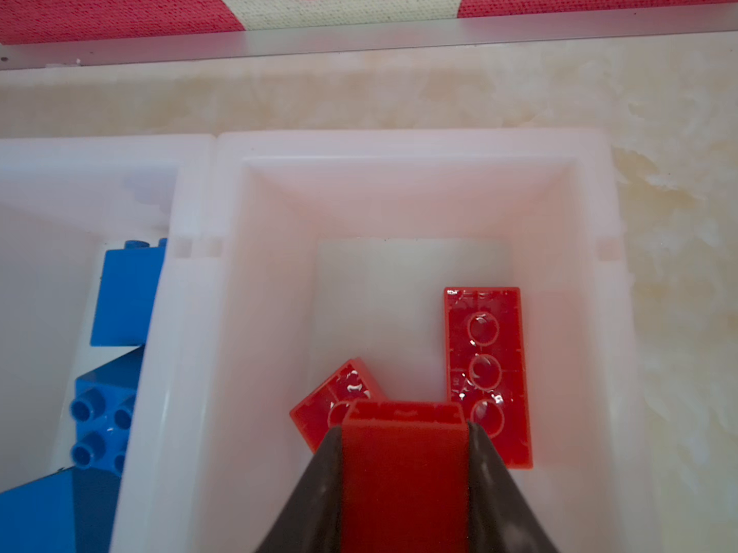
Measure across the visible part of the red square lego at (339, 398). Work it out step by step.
True size ≈ 3.4 cm
Edge pixels: (299, 429), (372, 375)
Size in pixels = sqrt((372 - 299)^2 + (429 - 375)^2) = 91 px
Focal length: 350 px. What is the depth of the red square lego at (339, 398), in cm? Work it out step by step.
Distance from the camera = focal length * true size / size in pixels = 350 * 3.4 / 91 = 13.1 cm
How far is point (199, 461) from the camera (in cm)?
8.6
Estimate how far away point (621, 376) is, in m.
0.088
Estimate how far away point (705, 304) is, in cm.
16.3
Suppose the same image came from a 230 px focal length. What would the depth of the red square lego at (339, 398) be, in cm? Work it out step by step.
Distance from the camera = focal length * true size / size in pixels = 230 * 3.4 / 91 = 8.6 cm
